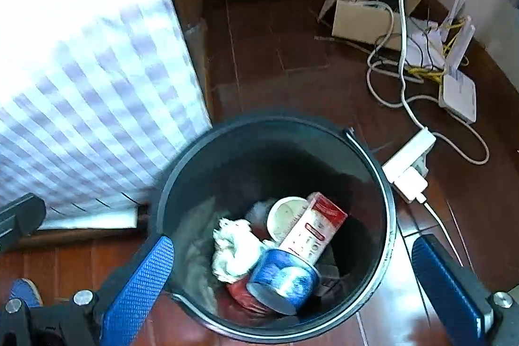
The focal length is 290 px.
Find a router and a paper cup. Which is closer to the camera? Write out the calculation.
Router: pixel (460, 84), depth ~ 62.4 cm
Paper cup: pixel (284, 211), depth ~ 38.2 cm
Comparison: 38.2 < 62.4
Answer: paper cup
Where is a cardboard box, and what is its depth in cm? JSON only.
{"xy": [364, 13], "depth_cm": 66.9}
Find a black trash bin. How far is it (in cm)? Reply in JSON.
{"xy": [194, 173], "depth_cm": 31.8}
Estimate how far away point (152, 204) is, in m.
0.267
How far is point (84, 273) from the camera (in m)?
0.436
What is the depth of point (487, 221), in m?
0.490
